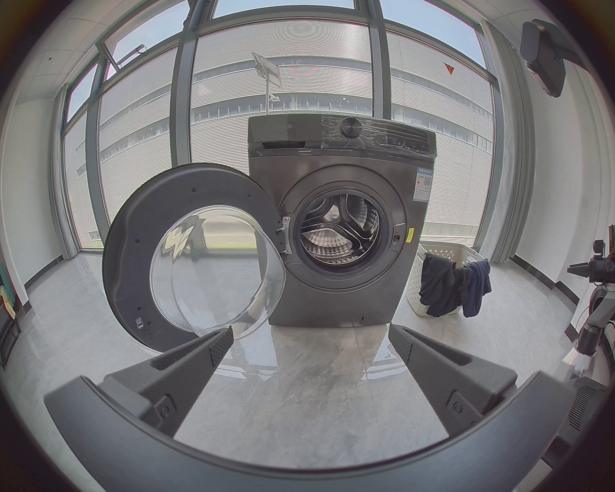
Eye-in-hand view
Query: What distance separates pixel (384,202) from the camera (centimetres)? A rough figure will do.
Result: 49cm
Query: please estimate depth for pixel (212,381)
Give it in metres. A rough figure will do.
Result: 0.47m
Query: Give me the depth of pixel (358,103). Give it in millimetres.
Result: 930mm
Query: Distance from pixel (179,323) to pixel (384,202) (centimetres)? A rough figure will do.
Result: 62cm
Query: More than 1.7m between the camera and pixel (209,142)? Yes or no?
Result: No
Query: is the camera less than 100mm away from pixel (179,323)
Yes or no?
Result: No
